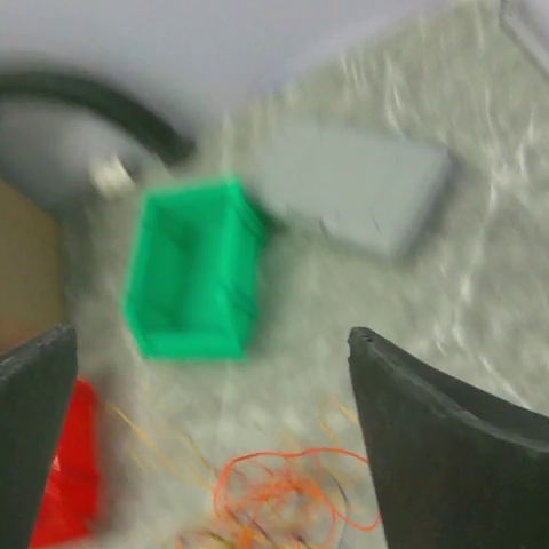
To fit around the angular green bin, the fingers should spread 134 mm.
The true length of the angular green bin, not its pixel size, is 189 mm.
